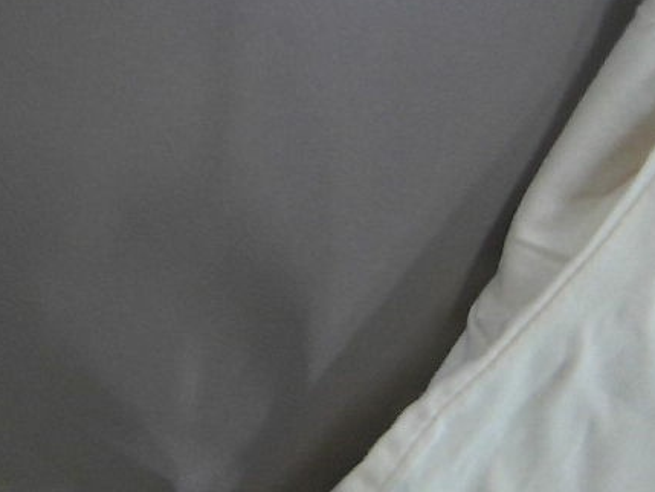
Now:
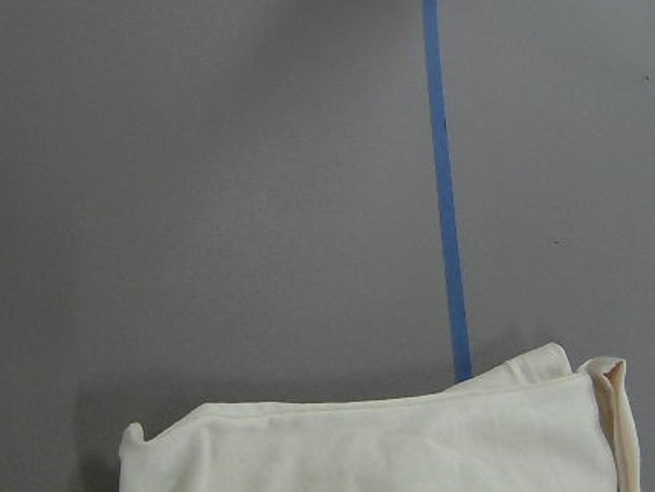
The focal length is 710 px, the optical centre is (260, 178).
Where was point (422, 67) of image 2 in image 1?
out of view
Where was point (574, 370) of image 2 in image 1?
out of view
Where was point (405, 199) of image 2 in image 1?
out of view
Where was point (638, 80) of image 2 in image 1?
out of view
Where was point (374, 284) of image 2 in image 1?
out of view
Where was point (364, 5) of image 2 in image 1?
out of view
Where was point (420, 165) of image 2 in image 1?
out of view
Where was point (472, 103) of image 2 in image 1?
out of view
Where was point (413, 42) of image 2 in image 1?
out of view
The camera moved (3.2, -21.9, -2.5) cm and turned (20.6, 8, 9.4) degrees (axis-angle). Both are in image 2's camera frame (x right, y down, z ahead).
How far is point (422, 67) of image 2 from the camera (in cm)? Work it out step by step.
In image 1: out of view, so can't triangulate
Depth ≈ 39.3 cm
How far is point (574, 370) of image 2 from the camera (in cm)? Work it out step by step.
In image 1: out of view, so can't triangulate
Depth ≈ 35.9 cm
